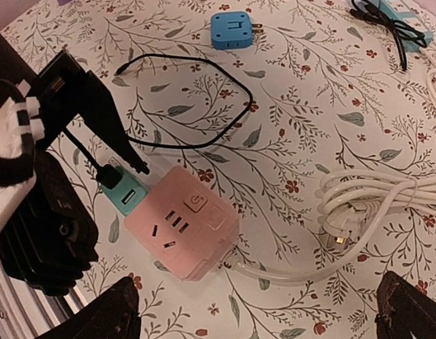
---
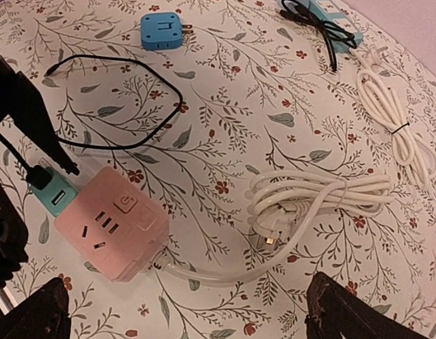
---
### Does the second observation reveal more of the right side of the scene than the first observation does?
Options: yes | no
yes

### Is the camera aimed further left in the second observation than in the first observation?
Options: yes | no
no

